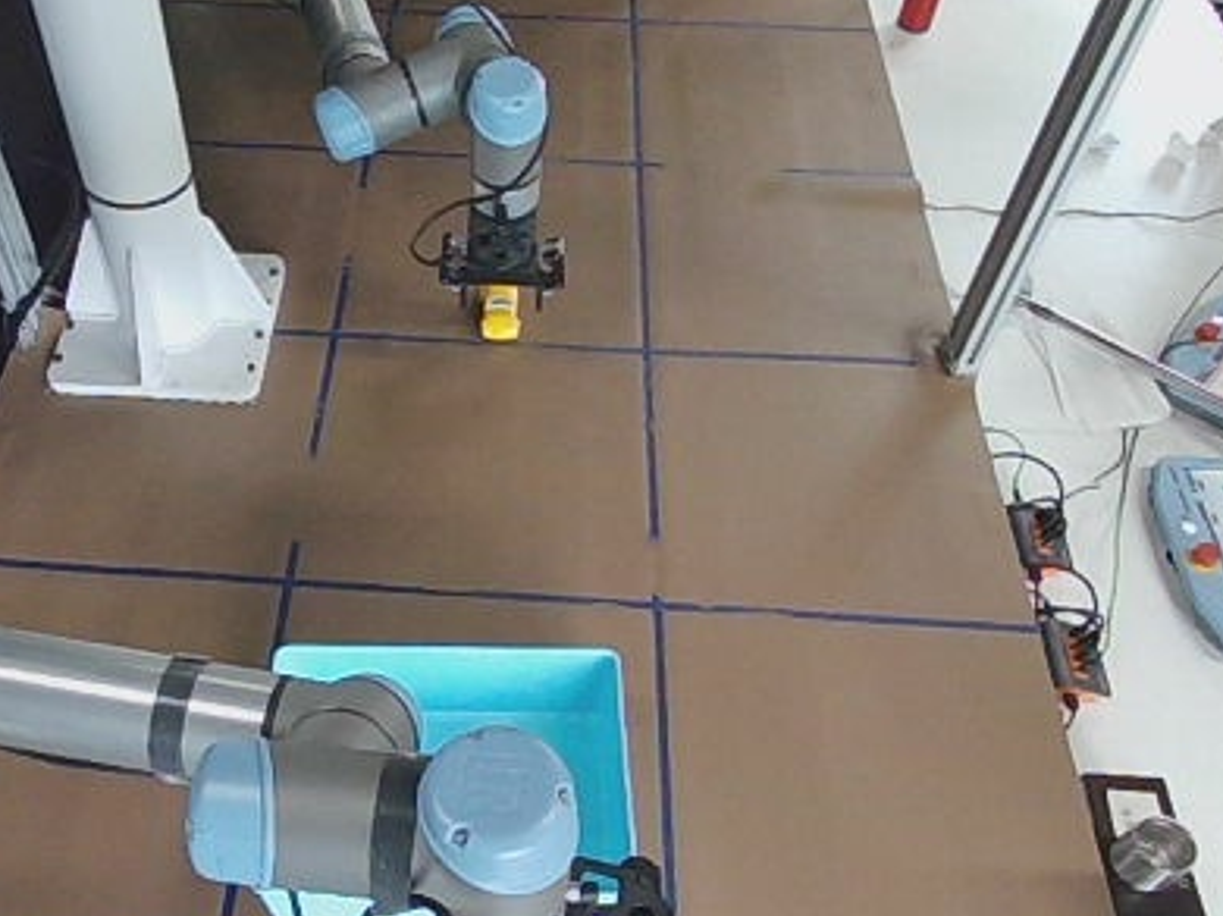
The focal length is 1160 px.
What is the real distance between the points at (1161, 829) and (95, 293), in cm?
132.4
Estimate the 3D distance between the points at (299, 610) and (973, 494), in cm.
78.0
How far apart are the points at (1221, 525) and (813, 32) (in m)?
1.046
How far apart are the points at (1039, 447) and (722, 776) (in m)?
0.735
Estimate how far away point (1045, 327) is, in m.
1.641
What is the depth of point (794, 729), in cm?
115.3
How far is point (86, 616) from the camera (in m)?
1.231
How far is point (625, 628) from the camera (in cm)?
122.2
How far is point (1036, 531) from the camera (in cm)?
138.6
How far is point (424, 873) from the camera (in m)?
0.561
